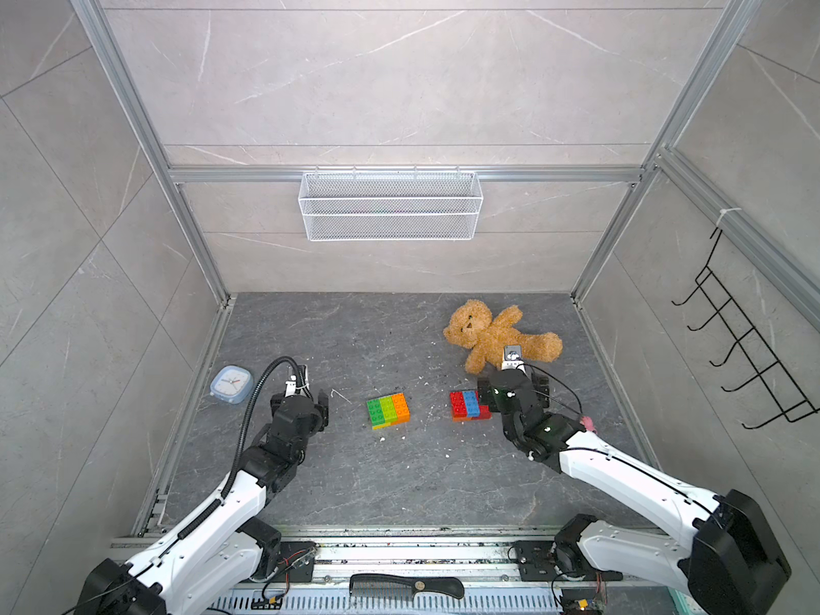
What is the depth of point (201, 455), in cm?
89.8
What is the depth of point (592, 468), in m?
0.531
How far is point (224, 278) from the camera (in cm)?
121.5
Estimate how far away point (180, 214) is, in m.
0.991
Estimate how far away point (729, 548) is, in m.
0.401
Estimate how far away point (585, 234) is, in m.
1.098
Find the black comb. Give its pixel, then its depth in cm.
(362, 583), 72.3 cm
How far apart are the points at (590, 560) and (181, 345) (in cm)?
104.4
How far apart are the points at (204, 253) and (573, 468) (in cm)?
107.0
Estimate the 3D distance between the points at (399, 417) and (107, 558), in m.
0.613
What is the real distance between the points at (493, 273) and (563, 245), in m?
0.216
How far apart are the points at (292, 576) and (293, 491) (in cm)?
16.6
